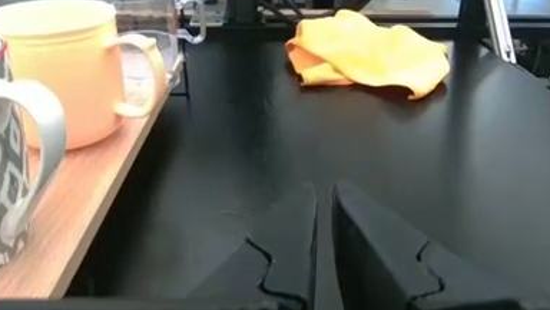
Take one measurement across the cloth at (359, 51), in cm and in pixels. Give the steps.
True span ~ 20.5 cm
Endpoints: (287, 43), (448, 62)
Span in pixels = sqrt((448 - 287)**2 + (62 - 43)**2) = 162 px
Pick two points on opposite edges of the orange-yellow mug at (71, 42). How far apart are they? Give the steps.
True span ~ 9.9 cm
Endpoints: (40, 0), (127, 116)
Span in pixels = sqrt((127 - 40)**2 + (116 - 0)**2) = 145 px
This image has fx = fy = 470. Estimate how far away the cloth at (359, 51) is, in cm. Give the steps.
Depth = focal length * true span / span in pixels = 470 * 20.5 / 162 = 59.5 cm
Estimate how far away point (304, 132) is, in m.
0.453
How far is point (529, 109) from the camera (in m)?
0.509
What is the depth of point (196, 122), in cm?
46.7
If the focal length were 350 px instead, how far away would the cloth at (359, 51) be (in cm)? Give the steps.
Depth = focal length * true span / span in pixels = 350 * 20.5 / 162 = 44.3 cm
